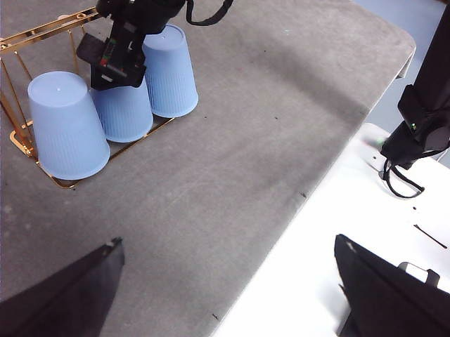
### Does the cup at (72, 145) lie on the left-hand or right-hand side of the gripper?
left

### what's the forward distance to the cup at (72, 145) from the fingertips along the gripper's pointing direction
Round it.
24 centimetres

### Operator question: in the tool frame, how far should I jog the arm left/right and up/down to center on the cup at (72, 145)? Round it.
left 17 centimetres, then down 3 centimetres

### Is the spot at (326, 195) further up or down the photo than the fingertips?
up

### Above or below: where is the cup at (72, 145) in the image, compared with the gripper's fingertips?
above

